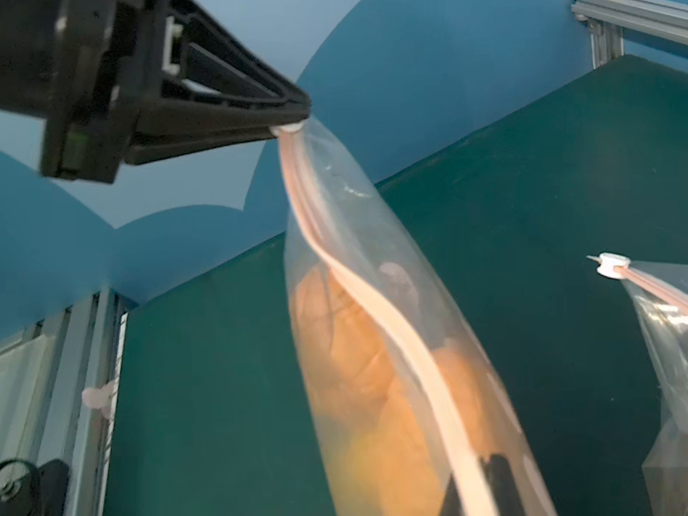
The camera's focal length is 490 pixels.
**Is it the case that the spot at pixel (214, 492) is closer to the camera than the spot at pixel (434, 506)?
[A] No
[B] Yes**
A

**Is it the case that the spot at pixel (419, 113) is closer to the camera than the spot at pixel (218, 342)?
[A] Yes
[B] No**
B

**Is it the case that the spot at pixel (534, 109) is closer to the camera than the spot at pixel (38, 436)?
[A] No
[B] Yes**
A

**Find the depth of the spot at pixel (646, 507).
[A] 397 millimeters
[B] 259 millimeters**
B

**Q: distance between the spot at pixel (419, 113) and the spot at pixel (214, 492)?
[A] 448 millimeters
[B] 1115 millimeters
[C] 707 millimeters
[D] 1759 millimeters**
A

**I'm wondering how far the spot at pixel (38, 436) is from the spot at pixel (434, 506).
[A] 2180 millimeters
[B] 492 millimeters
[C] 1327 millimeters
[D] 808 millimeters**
B

